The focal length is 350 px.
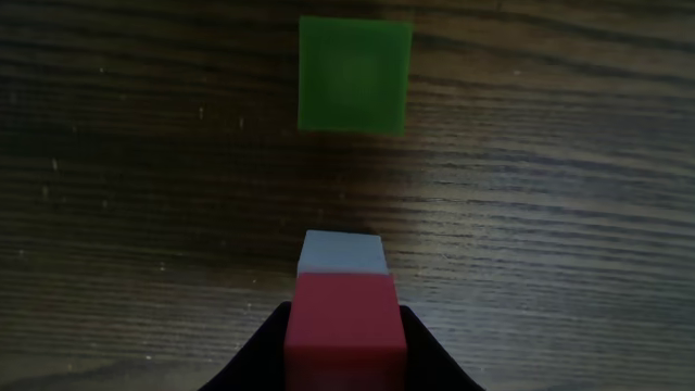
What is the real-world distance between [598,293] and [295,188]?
0.117 m

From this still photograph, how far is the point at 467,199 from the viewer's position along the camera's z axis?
0.119 meters

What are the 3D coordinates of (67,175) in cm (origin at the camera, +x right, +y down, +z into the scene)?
(-9.1, -0.7, 11.7)

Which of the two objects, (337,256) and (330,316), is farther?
(337,256)

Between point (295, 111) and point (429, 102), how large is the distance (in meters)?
0.042

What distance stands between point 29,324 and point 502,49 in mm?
195

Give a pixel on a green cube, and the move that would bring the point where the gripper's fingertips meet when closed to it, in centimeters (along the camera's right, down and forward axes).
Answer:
[355, 74], offset (0.3, -6.4, -1.5)

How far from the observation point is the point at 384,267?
99 millimetres

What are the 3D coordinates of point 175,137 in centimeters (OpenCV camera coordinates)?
(-5.3, -1.9, 11.3)

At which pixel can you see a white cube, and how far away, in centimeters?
(342, 252), 10.7 centimeters

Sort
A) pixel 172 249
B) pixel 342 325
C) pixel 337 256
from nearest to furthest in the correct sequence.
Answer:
pixel 342 325 < pixel 337 256 < pixel 172 249

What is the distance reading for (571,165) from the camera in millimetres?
115

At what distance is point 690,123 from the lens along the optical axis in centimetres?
11.1

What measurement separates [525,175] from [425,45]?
0.054m

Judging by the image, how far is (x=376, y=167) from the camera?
0.116m

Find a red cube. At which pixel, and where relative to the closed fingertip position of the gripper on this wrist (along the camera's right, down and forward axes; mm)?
(346,315), offset (1, -9, -17)

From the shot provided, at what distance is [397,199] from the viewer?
0.119 m

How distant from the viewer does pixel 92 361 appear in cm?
13.9

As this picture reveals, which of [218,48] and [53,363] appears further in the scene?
[53,363]

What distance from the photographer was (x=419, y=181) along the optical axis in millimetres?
117
